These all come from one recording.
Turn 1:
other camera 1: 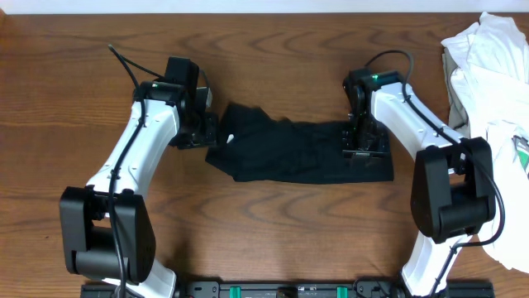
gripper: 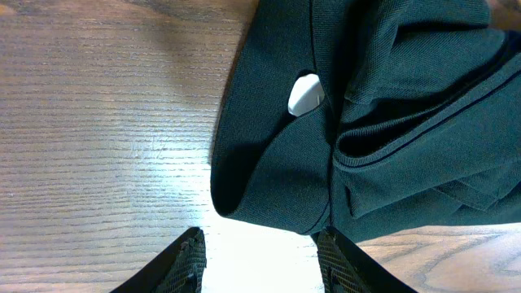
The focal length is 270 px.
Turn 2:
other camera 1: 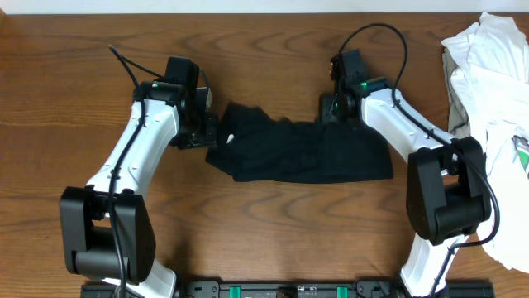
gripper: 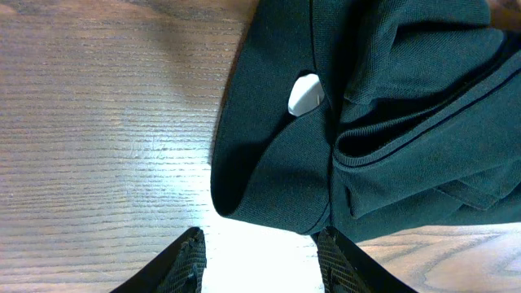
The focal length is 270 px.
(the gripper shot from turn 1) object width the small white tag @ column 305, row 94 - 2 cm
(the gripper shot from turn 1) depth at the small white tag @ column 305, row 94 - 17 cm
